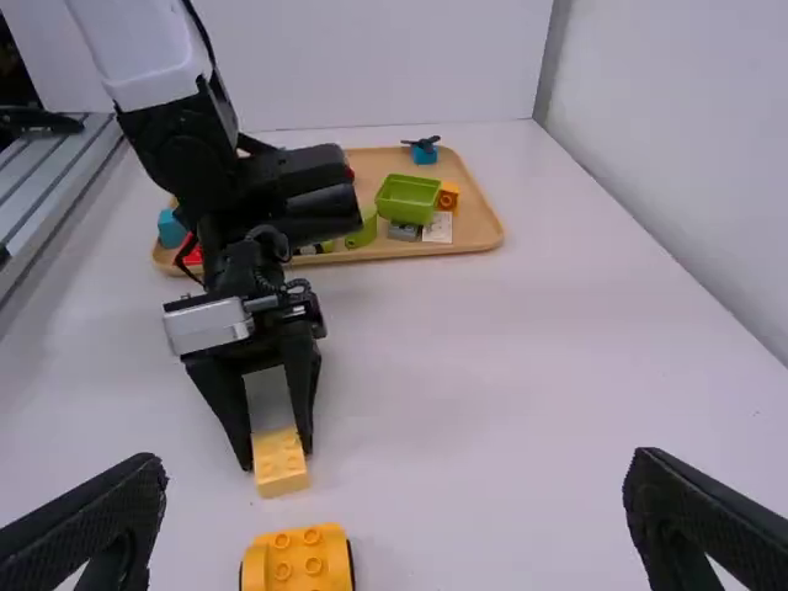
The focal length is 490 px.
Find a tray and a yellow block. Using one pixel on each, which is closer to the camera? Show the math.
Tray: at (477, 227), depth ≈ 56.1 cm
Yellow block: at (280, 462), depth ≈ 30.9 cm
Depths: 30.9 < 56.1
Answer: yellow block
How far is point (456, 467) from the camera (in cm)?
33.0
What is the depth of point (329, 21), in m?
0.699
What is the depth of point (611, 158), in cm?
67.0
